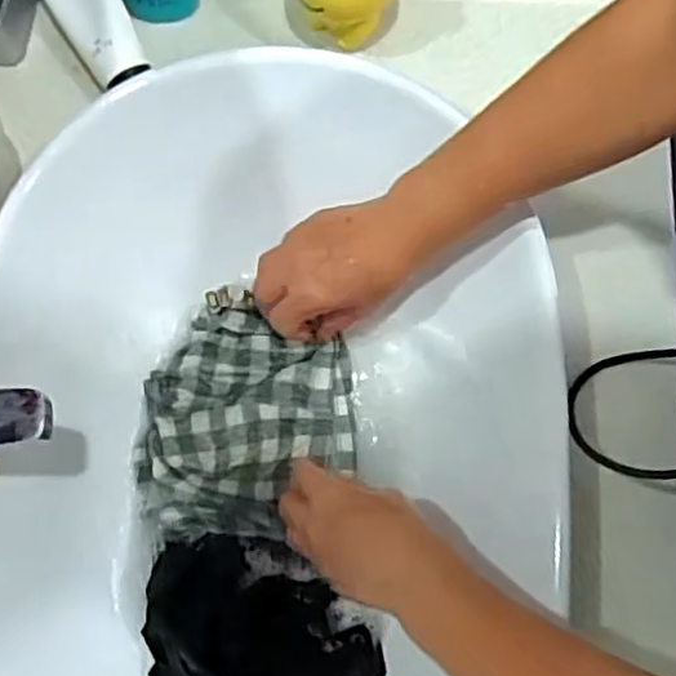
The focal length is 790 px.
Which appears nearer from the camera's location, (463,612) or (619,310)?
(463,612)

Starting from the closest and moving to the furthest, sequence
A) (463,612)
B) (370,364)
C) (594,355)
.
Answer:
1. (463,612)
2. (594,355)
3. (370,364)

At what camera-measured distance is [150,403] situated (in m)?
0.595

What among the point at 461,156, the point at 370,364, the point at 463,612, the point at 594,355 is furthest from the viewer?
the point at 370,364

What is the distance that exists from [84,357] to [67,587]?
165 millimetres

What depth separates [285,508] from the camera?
1.785 feet

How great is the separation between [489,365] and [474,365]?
1.3 cm

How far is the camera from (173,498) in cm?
59.4

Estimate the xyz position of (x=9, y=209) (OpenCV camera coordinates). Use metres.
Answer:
(-0.226, -0.088, 0.534)

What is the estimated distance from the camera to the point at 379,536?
47.0 centimetres

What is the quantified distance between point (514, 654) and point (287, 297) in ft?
0.899

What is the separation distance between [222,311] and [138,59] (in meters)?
0.198

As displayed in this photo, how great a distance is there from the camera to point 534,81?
440 millimetres

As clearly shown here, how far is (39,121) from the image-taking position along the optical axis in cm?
62.9

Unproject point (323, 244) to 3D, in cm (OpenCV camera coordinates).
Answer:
(-1.1, -6.4, 54.2)

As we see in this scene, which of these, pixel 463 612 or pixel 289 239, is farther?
pixel 289 239

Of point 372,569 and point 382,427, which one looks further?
point 382,427

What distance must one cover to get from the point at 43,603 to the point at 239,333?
0.785 feet

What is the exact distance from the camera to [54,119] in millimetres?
634

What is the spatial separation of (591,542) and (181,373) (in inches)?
12.33

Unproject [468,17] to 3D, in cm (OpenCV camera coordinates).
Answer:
(10.3, -25.4, 63.3)

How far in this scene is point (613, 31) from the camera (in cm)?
40.3

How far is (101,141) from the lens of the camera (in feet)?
1.805
